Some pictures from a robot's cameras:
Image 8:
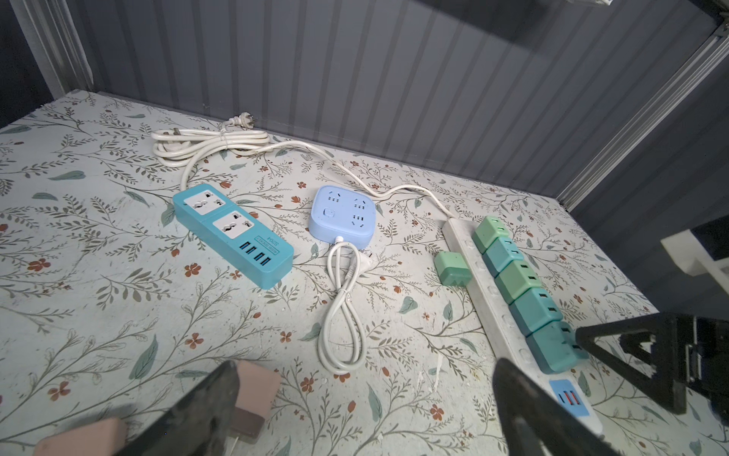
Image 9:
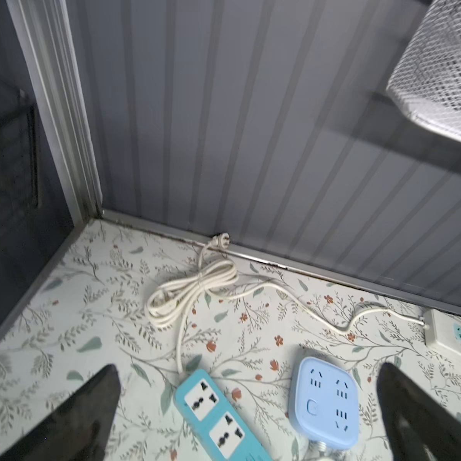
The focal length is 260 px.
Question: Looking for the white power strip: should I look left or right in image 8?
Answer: right

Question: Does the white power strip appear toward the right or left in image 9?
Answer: right

